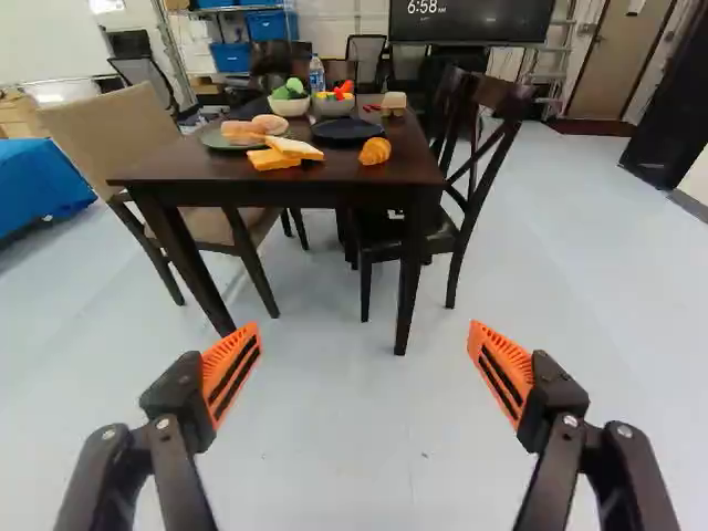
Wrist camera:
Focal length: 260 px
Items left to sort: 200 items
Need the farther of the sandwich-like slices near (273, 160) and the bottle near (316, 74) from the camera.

The bottle.

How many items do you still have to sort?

200 items

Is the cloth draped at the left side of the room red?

No, the cloth at the left side is blue.

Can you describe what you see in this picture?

A dark wooden table set with food, plates and bowls stands among chairs on a pale floor, with two orange-tipped grippers in the foreground.

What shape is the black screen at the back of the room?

Rectangular

